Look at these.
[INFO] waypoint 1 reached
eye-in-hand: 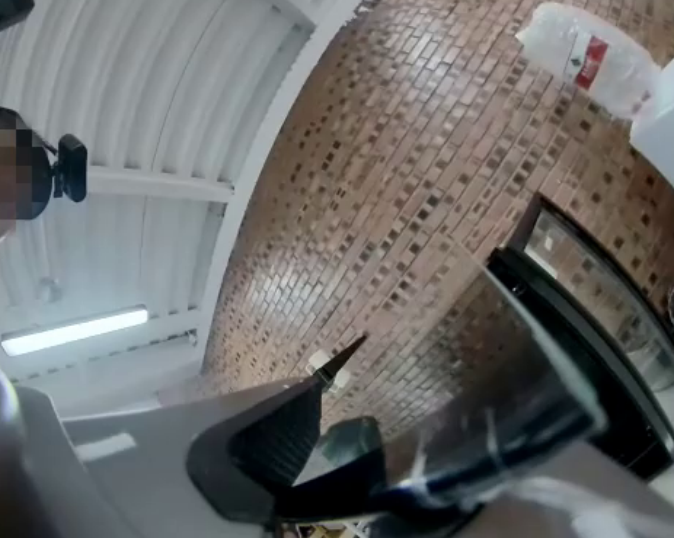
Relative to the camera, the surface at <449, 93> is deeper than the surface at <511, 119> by 119 mm.
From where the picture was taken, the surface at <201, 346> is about 2266 mm away.
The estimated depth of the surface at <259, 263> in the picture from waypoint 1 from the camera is 1505 mm.
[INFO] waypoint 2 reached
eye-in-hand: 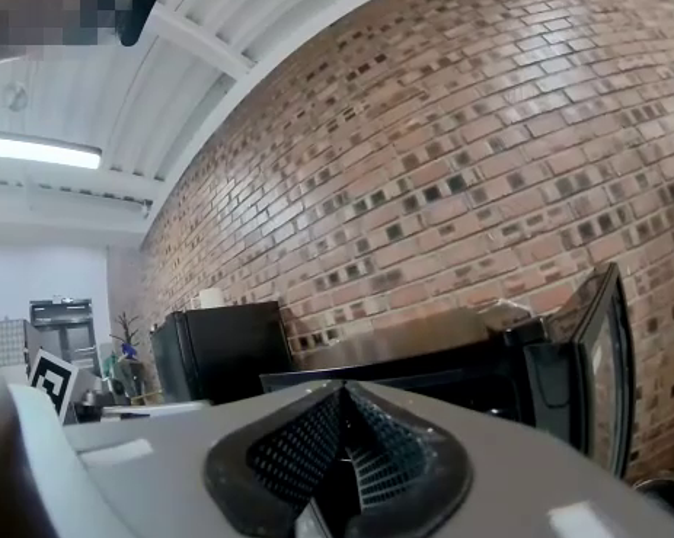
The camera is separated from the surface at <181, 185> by 1446 mm.
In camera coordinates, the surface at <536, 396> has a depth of 117 mm.
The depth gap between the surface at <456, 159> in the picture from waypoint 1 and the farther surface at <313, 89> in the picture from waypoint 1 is 348 mm.
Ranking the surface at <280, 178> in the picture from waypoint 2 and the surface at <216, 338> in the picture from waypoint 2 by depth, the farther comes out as the surface at <280, 178> in the picture from waypoint 2.
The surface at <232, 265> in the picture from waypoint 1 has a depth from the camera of 1703 mm.
